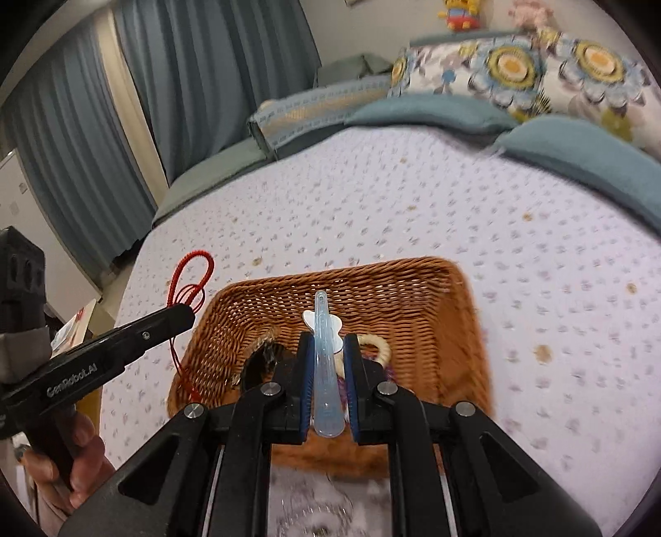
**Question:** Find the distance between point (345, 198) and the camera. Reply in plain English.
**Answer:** It's roughly 50.7 cm from the lens.

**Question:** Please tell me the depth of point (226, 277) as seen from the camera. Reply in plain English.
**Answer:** Maybe 42.9 cm.

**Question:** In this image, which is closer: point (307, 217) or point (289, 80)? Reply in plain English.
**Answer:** It's point (307, 217).

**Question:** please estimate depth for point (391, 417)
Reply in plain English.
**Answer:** It's 7.0 cm away.

